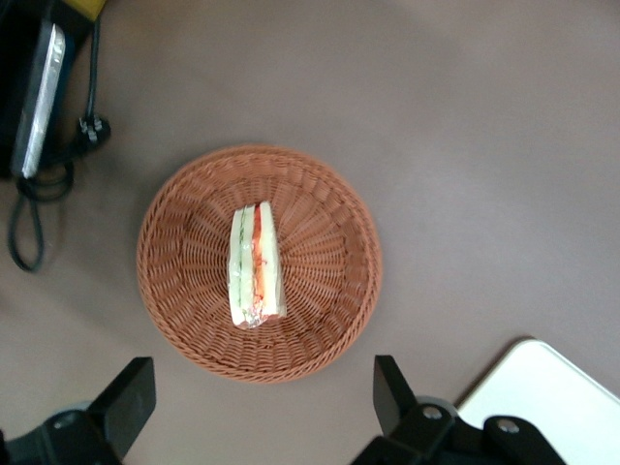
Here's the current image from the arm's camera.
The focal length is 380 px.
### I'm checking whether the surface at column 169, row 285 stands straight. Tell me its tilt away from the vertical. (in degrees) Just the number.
35

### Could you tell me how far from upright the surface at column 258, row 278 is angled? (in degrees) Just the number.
45

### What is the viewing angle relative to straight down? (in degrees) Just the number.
8

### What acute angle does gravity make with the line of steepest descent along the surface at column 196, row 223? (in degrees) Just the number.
86

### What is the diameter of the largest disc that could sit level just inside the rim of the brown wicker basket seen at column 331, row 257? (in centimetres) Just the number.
27.6

